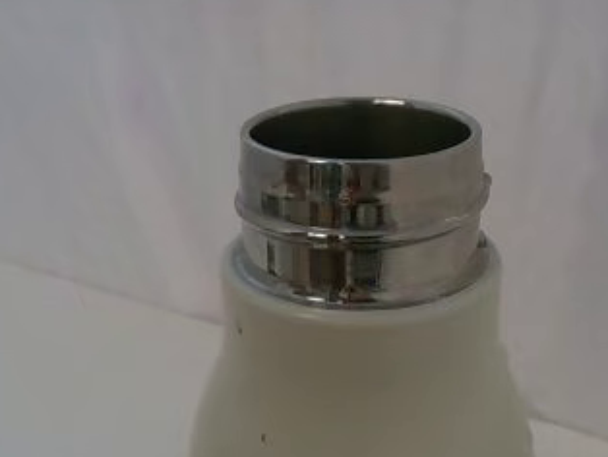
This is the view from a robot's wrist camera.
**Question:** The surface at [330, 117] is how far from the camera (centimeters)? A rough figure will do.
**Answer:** The camera is 15 cm from the surface at [330, 117].

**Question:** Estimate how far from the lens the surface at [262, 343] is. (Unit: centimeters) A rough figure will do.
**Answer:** Depth: 12 cm.

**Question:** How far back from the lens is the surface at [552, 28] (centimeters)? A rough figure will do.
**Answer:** That's 38 cm.

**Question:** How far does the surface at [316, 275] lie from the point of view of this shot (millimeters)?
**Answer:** 116 mm, roughly.

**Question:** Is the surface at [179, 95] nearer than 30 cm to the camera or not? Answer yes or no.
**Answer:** no

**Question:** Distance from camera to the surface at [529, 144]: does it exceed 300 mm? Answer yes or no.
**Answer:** yes

